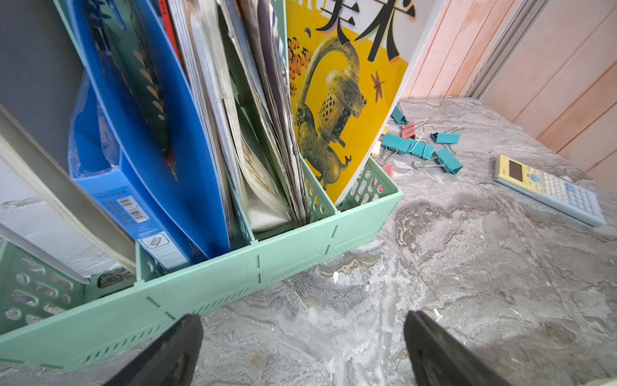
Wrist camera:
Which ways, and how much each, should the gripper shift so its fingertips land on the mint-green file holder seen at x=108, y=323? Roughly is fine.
14 cm left, 5 cm down, 4 cm forward

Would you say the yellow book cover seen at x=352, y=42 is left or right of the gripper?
right

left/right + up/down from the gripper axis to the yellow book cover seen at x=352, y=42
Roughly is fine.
5 cm right, 12 cm up

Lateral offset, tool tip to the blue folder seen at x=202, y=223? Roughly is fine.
8 cm left

